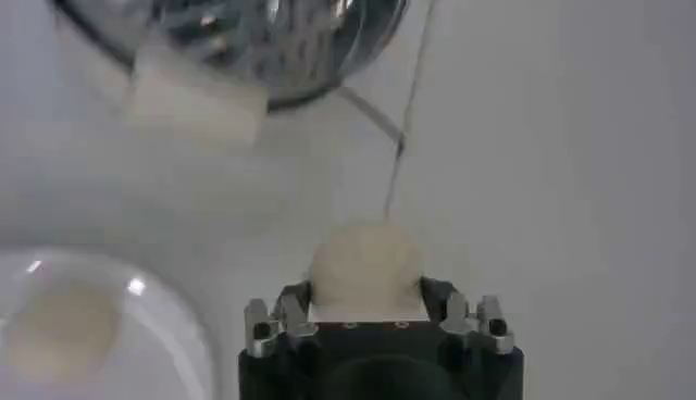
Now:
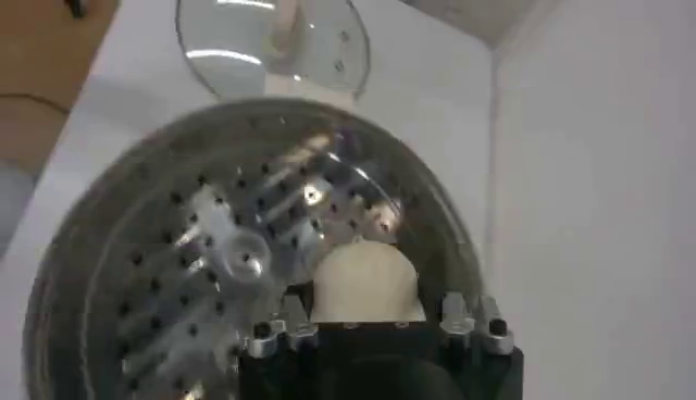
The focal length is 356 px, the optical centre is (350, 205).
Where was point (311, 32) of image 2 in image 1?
out of view
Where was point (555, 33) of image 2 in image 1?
out of view
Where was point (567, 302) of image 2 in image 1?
[493, 50]
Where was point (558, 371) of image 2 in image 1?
[476, 104]
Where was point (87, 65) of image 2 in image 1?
out of view
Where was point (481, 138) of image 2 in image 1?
out of view
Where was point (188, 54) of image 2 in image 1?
out of view
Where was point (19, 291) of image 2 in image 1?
out of view
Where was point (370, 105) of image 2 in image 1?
out of view
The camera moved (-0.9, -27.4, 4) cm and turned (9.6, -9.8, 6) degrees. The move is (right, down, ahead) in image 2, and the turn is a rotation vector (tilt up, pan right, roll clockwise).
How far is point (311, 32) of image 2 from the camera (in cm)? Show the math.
In image 1: out of view, so can't triangulate
Depth by eye ≈ 56.9 cm
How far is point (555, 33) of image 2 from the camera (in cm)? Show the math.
In image 1: out of view, so can't triangulate
Depth by eye ≈ 56.6 cm
